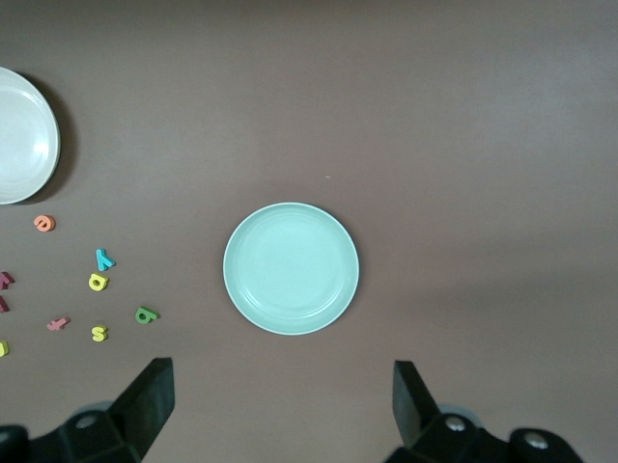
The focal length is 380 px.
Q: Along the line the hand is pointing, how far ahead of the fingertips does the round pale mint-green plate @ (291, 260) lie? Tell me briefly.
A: Around 40.1 centimeters to go.
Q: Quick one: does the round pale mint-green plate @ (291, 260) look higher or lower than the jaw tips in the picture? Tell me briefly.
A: In the picture, the round pale mint-green plate @ (291, 260) appears higher than the jaw tips.
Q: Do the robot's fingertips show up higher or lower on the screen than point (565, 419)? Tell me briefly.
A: In the image, the robot's fingertips appear higher than point (565, 419).
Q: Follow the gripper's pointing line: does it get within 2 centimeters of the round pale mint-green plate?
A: Nope.
